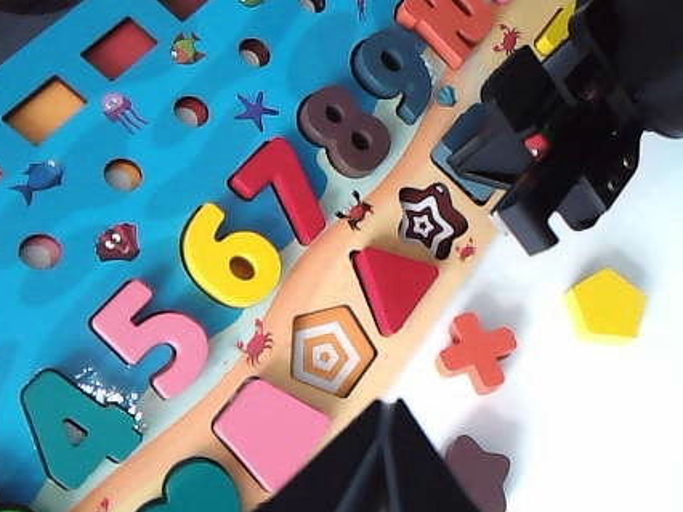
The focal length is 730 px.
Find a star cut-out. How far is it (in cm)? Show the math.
Position in the image: (480, 469)
Edge pixels: (460, 437), (506, 503)
Span in the image = sqrt((506 - 460)^2 + (503 - 437)^2) = 80 px
Physical span ≈ 3.7 cm
Distance from the camera = focal length * physical span / span in the image = 730 * 3.7 / 80 = 33.8 cm
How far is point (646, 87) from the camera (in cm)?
23.5
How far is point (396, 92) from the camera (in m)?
0.38
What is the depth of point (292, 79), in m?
0.36
